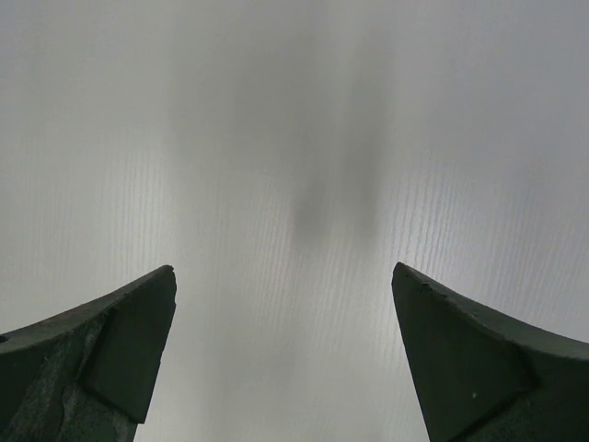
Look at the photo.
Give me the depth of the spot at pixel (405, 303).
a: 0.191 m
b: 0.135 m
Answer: b
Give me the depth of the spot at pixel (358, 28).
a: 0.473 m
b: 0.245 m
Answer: b
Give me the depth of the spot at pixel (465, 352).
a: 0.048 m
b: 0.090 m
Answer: b
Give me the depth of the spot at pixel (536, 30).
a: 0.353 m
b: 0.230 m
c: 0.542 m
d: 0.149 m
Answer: b
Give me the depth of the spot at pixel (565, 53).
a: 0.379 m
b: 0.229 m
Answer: b
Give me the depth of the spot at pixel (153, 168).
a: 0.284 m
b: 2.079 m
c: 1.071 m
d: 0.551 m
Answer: a
